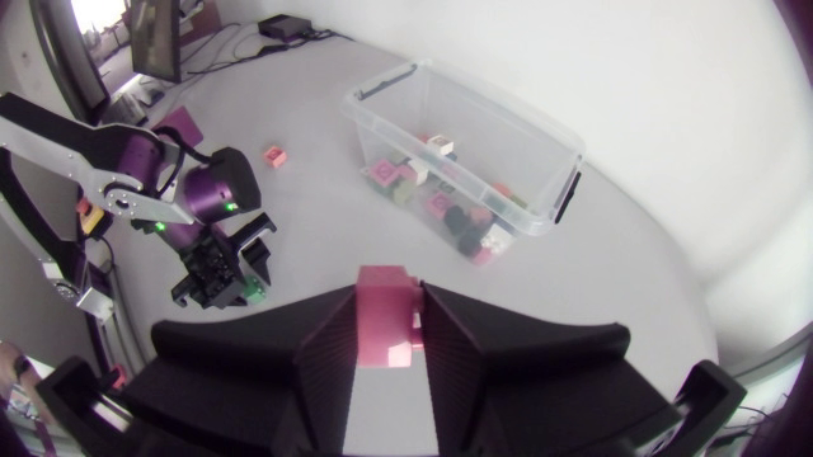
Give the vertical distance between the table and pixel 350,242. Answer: It's 0 mm up.
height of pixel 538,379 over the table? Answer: It's 330 mm up.
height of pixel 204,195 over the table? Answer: Its height is 206 mm.
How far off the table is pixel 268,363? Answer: Its height is 334 mm.
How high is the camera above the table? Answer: The camera is at 378 mm.
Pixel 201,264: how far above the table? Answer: Its height is 145 mm.
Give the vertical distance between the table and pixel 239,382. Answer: It's 331 mm up.
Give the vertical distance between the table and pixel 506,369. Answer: It's 332 mm up.
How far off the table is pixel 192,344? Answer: It's 334 mm up.
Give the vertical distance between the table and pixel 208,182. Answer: It's 212 mm up.
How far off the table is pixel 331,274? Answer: Its height is 0 mm.
